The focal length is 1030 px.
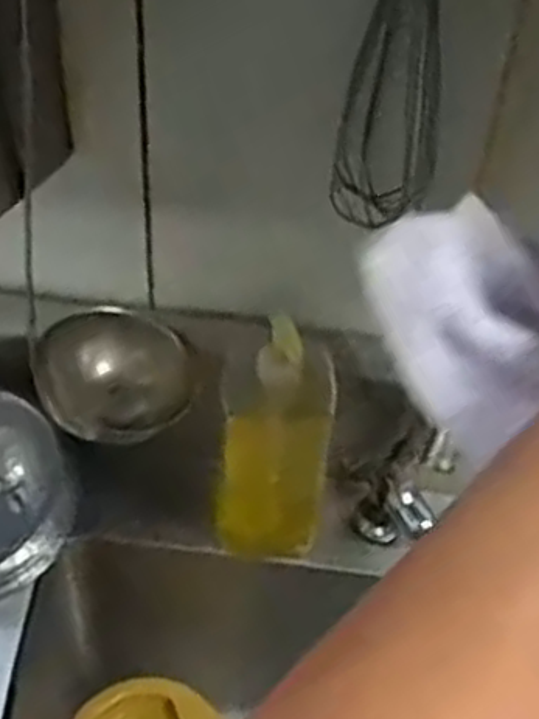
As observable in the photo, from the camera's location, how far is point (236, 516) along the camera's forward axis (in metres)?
0.794

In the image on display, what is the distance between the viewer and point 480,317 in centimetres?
38.6

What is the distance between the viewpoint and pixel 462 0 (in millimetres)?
556

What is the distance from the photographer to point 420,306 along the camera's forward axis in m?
0.389

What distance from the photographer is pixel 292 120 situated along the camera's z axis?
745 mm

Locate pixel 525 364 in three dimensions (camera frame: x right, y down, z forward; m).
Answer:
(0.097, 0.001, 0.388)

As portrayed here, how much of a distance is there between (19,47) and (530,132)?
0.946 ft

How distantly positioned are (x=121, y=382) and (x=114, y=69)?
0.750 ft

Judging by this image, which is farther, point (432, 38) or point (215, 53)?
point (215, 53)

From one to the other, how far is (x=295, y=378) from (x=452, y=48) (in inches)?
9.34

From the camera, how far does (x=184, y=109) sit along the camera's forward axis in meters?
0.808

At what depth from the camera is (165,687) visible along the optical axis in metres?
0.898

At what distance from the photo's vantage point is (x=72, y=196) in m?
0.722

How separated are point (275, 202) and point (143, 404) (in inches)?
7.47

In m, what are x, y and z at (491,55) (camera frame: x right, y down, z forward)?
(0.123, -0.169, 0.563)

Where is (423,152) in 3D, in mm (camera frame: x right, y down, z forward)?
(93, -126, 619)

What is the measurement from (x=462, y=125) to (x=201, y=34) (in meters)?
0.252

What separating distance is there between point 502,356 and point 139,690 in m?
0.616

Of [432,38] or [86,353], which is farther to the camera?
[86,353]

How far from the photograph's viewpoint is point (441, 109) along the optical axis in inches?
23.76
